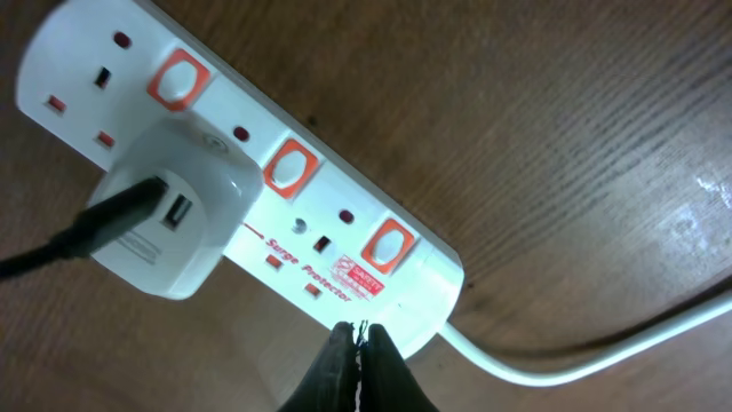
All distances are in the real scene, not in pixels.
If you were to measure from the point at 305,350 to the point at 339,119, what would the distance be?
13.8 centimetres

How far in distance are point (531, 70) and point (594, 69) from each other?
2.6cm

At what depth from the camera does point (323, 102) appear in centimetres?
16.9

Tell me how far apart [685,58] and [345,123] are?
0.477 ft

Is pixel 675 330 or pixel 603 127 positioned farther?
pixel 675 330

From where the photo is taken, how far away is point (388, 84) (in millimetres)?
165

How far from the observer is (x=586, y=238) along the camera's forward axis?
0.185 m

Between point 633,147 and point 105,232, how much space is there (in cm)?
20.8

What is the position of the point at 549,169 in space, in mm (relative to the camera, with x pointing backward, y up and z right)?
(-174, 16, 88)

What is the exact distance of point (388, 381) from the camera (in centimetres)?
6.3

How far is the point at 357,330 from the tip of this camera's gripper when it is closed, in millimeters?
90

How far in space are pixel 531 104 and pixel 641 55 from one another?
0.047 m

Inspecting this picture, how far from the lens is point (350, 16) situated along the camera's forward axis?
15.7 centimetres

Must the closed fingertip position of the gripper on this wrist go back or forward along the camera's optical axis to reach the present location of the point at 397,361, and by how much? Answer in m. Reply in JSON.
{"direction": "back", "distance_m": 0.024}

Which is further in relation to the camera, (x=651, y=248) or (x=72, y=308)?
(x=72, y=308)

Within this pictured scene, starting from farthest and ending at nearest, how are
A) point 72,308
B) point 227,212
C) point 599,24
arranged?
point 72,308 > point 599,24 > point 227,212

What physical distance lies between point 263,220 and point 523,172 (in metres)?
0.122

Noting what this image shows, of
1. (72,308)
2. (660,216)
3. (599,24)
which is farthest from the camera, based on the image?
(72,308)

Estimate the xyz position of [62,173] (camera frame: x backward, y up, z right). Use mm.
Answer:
(-190, 16, -156)

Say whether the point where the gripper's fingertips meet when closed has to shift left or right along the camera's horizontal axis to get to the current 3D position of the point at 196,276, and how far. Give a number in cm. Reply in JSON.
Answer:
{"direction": "left", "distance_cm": 6.4}

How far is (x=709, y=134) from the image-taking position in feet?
0.536

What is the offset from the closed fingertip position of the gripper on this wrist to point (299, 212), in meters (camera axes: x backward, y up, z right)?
(-0.065, 0.032, -0.027)

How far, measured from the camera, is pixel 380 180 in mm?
181

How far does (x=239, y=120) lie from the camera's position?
150 mm

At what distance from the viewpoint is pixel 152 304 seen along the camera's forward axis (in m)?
0.217

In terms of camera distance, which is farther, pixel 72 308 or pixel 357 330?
pixel 72 308

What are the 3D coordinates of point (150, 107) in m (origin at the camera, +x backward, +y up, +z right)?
(-0.148, 0.039, -0.085)
